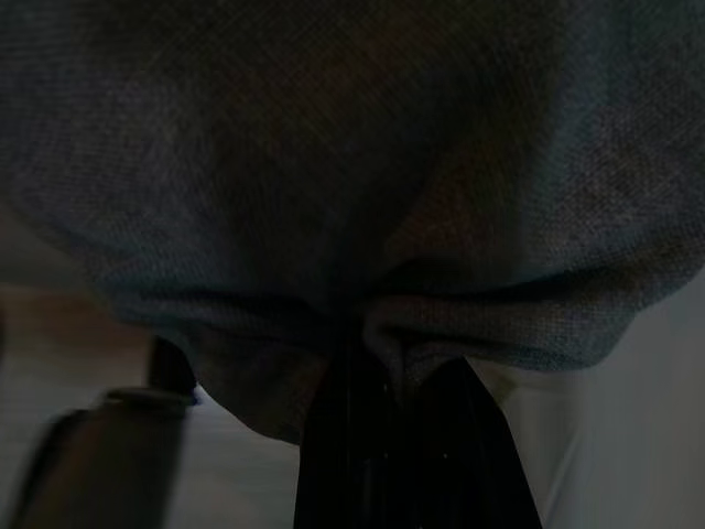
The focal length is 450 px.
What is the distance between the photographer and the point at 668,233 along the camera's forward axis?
0.066 metres

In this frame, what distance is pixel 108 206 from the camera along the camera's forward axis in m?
0.071

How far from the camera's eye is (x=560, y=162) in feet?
0.198

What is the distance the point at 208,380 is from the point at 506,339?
7.0cm

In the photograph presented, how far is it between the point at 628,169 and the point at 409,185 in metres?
0.031

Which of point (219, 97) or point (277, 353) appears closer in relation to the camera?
point (219, 97)

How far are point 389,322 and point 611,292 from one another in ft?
0.114

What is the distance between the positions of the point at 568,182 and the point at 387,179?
0.025m

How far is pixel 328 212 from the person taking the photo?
2.77 inches

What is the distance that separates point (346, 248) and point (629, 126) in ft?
0.148

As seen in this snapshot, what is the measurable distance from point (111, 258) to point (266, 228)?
0.094 ft

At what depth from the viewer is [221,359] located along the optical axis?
0.102 metres

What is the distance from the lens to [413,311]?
2.87 inches

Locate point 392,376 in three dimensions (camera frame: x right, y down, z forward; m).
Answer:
(0.007, 0.020, 0.074)

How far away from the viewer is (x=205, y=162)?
0.065m

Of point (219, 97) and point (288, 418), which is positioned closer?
point (219, 97)

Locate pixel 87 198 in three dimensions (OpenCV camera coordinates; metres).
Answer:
(-0.042, -0.009, 0.070)

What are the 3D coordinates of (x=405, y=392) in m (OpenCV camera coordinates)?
(0.009, 0.022, 0.075)

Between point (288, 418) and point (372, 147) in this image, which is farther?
point (288, 418)

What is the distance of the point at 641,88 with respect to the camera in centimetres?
6.1

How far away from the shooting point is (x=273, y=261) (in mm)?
82
